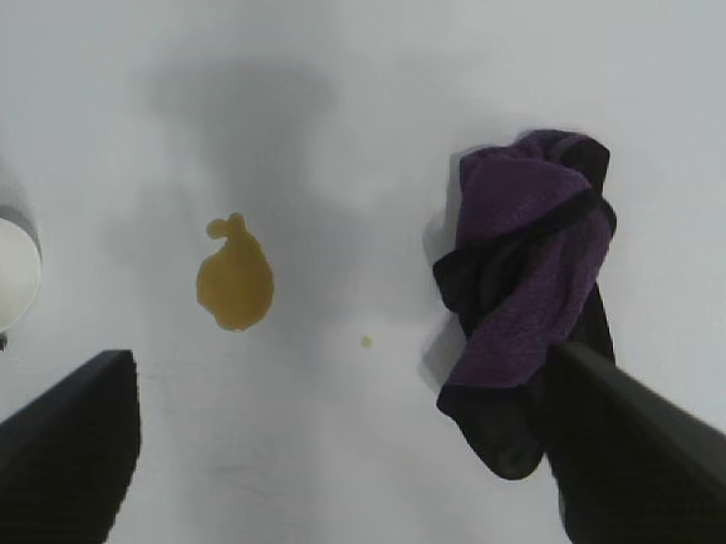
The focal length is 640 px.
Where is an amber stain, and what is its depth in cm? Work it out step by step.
Location: (236, 277)
Edges: (234, 214), (234, 329)
Size in pixels = 329 - 214 = 115 px
Actual size: about 5.8 cm
Distance from the camera = focal length * actual size / size in pixels = 640 * 5.8 / 115 = 32.3 cm
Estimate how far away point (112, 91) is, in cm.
35.4
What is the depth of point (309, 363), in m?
0.31
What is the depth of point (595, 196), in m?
0.25
